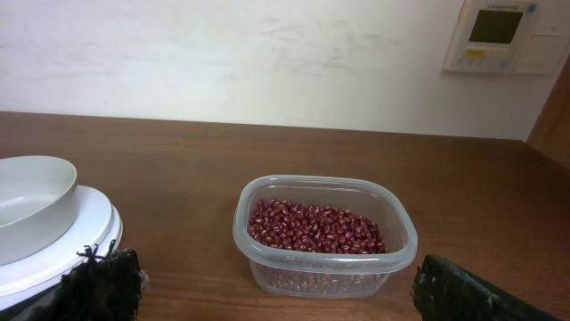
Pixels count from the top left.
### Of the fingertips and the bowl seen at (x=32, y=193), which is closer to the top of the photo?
The bowl seen at (x=32, y=193) is closer to the top edge than the fingertips.

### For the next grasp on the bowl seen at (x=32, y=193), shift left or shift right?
Left!

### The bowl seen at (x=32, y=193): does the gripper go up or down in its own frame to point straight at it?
Shift down.

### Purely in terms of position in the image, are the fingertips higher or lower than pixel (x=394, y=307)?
In the image, the fingertips appear higher than pixel (x=394, y=307).

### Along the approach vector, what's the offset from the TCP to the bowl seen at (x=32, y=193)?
Still 186 millimetres.

